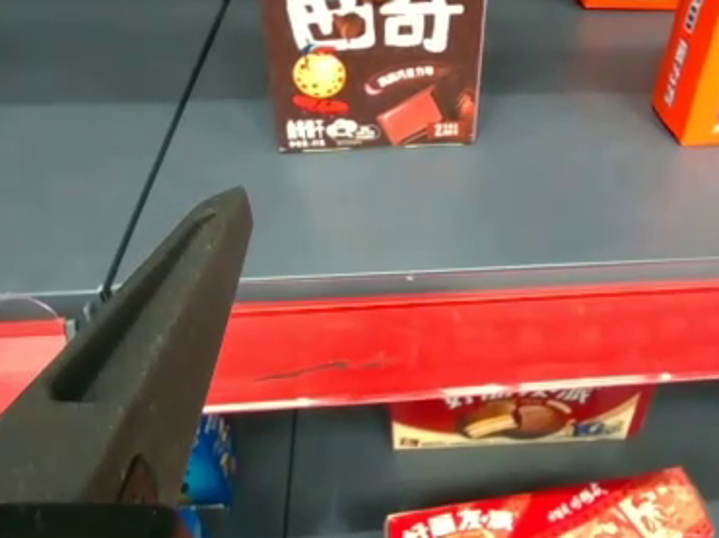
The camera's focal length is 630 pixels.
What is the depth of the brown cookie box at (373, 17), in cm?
27.0
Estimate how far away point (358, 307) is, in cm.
23.1
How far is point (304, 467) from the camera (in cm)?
63.1
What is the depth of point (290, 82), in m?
0.279
